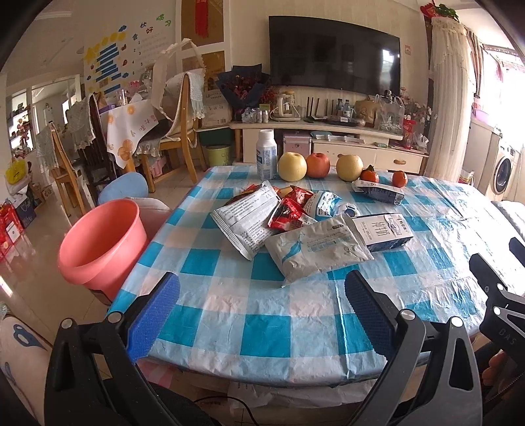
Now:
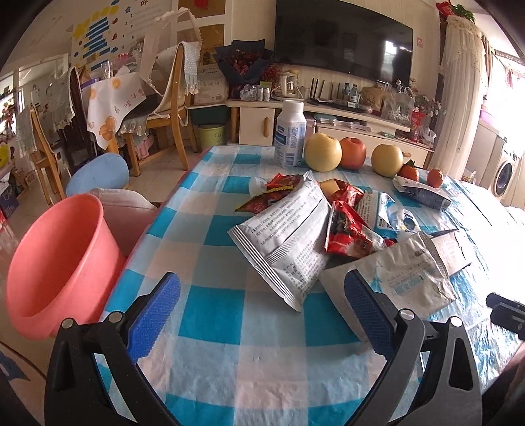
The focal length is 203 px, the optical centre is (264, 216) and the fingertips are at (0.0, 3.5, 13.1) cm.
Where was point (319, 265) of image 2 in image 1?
[265, 235]
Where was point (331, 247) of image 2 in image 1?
[273, 225]
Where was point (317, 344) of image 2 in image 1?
[258, 278]
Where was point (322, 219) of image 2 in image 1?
[270, 209]
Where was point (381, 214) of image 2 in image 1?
[320, 206]
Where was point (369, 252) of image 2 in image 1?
[298, 227]
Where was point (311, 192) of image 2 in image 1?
[265, 193]
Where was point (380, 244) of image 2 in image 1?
[310, 223]
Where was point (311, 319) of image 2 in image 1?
[257, 265]
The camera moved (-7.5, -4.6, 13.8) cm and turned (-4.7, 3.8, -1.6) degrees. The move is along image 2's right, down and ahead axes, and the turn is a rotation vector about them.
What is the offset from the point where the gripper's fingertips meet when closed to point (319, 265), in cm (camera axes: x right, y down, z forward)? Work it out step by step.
Same point in image 1: (265, 235)
Lens distortion: small
Corrected for the turn = (265, 235) rotated by (4.7, -3.8, 1.6) degrees = (251, 218)
Shift in x = 251 − 319 = -68 px
Pixels from centre = 251 − 264 = -13 px
Depth = (focal length × move right − pixels from centre × move ahead) / shift = (203 × (-7.5) − (-13) × 13.8) / (-68) = (-1522.5 − (-179.4)) / (-68) = -1343.1 / (-68) = 19.8 cm
Right of the camera ≈ 5.6 cm
Down from the camera ≈ 4.9 cm
From the fingertips = (right, down, depth) − fingertips = (5.6, 4.9, 19.8) − (0.0, 3.5, 13.1) = (5.6, 1.4, 6.7) cm
Would closing now pinch that exact spot? no
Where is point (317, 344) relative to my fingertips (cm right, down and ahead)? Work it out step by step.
Same point in image 1: (258, 278)
Lens distortion: too large to triangulate
Depth by eye ≈ 14.5 cm
Right of the camera ≈ 4.6 cm
Down from the camera ≈ 11.0 cm
From the fingertips = (right, down, depth) − fingertips = (4.6, 11.0, 14.5) − (0.0, 3.5, 13.1) = (4.6, 7.5, 1.4) cm
Would closing now pinch that exact spot? no
